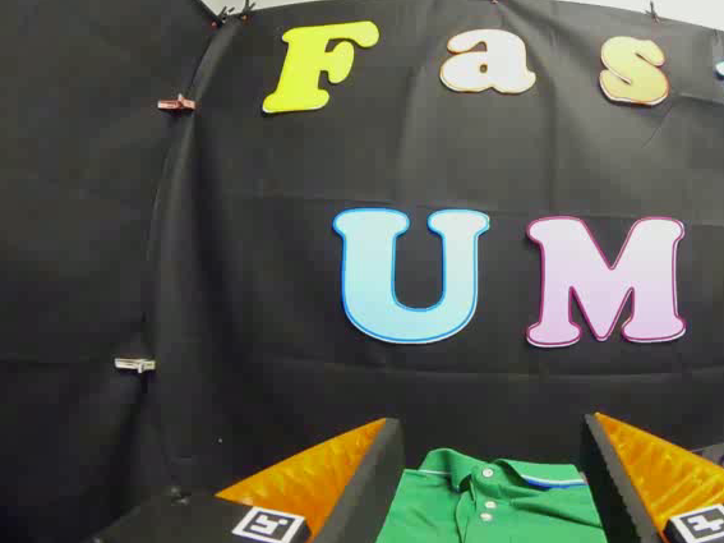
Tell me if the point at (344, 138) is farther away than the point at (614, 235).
Yes.

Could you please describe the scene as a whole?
Large letters in yellow, pale blue, pink and other light colours are displayed on a black backdrop, which has small clips attached to it. At the bottom, a green garment with a collar and pale buttons is visible between two gripper fingers. The fingers are orange and black, and each bears a black and white square marker.

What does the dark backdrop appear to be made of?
It appears to be made of fabric.

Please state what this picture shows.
The picture shows a green collared shirt between the two orange and black fingers of a gripper, in front of a dark backdrop decorated with large colourful letters.

